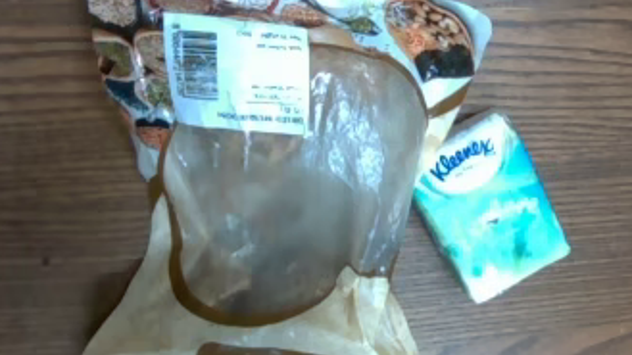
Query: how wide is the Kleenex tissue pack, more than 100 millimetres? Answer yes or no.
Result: No
